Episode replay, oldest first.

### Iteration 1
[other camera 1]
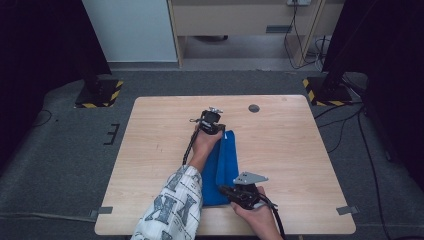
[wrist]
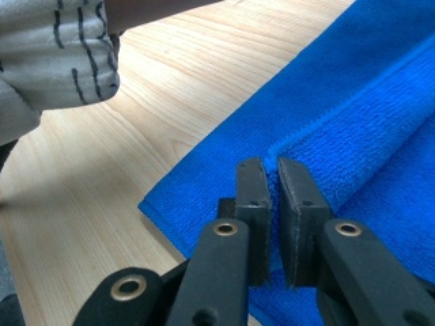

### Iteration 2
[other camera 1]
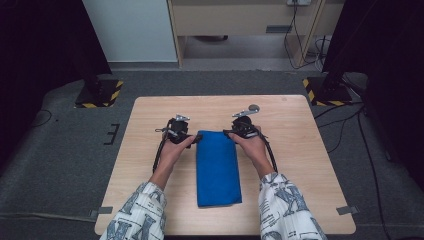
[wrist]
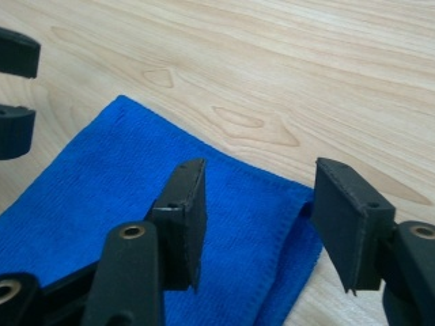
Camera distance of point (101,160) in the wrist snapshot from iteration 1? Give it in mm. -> 232 millimetres.
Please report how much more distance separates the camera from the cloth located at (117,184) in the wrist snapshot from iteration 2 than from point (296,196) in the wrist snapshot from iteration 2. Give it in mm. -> I'd say 35 millimetres.
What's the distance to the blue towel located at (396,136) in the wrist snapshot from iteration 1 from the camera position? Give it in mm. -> Around 120 millimetres.
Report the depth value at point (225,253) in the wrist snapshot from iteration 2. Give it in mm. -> Its depth is about 139 millimetres.
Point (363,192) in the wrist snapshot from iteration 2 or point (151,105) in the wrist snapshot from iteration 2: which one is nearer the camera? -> That's point (363,192) in the wrist snapshot from iteration 2.
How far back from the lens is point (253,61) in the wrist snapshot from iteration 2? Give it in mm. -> 210 millimetres from the camera.
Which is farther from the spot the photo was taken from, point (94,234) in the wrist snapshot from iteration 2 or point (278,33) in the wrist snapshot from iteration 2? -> Point (278,33) in the wrist snapshot from iteration 2, by depth.
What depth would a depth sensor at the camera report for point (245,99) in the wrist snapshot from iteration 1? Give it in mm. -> Close to 221 millimetres.
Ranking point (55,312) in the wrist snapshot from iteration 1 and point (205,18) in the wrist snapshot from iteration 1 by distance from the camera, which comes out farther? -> Point (205,18) in the wrist snapshot from iteration 1 is further away.
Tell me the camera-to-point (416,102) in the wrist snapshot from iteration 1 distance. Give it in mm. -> 128 millimetres or so.
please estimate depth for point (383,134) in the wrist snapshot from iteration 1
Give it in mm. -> 117 millimetres, roughly.
